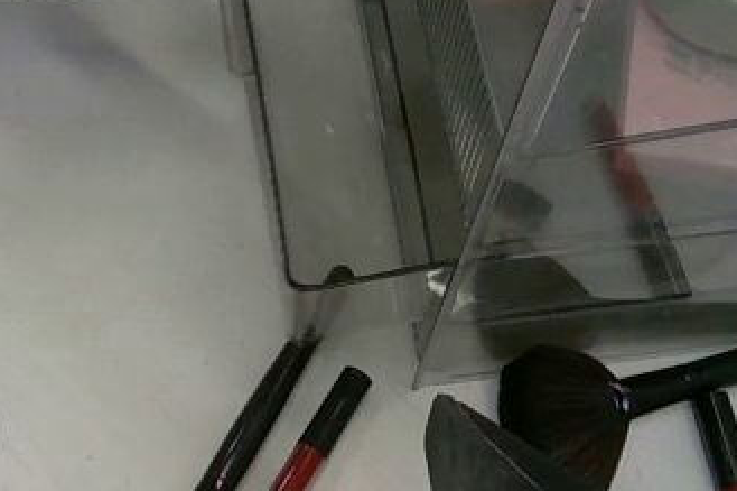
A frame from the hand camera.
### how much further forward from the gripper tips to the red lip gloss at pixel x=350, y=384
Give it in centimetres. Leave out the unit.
12.5

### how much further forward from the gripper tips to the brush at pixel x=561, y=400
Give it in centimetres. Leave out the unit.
11.4

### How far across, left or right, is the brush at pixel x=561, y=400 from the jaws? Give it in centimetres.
right 13.0

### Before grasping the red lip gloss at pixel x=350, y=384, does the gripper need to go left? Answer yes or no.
No.

